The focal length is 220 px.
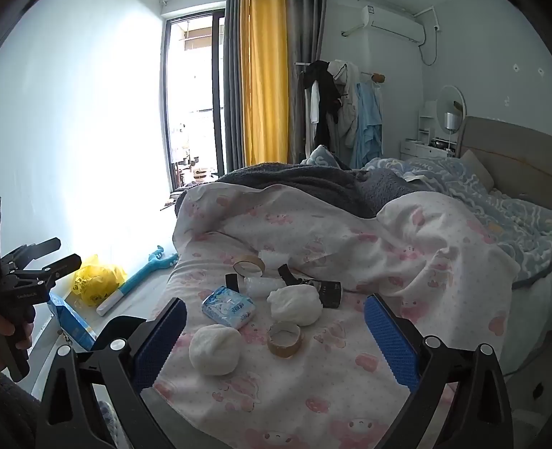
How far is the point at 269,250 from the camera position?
437 mm

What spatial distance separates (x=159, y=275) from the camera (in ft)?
3.631

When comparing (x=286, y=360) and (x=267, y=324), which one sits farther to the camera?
(x=267, y=324)

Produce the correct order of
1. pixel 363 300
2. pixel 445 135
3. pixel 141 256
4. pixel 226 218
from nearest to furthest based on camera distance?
1. pixel 363 300
2. pixel 226 218
3. pixel 141 256
4. pixel 445 135

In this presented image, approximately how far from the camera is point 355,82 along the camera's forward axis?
169.1 centimetres

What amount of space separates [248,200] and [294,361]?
0.387 m

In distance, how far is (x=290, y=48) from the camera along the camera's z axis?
1.650m

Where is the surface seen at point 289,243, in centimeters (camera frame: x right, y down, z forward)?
(2.7, 3.8, 43.8)

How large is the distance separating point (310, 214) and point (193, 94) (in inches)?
105.94

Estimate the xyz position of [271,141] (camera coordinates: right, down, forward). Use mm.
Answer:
(-43, -800, 2045)

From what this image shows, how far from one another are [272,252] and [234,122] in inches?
71.73

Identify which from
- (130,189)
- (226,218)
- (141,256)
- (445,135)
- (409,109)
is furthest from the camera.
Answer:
(409,109)

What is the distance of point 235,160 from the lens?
2049 mm

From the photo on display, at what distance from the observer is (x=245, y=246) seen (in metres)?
0.524

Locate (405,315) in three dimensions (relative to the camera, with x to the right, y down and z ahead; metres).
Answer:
(0.203, 0.140, 0.283)

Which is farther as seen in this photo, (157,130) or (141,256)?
(157,130)

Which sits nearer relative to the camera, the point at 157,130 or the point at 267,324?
the point at 267,324

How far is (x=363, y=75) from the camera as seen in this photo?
5.717 feet

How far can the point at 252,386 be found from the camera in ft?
0.655

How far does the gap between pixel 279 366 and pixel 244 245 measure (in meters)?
0.334

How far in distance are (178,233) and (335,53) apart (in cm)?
236.0

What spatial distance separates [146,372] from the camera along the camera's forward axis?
0.192 feet

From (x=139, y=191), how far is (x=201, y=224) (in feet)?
5.091
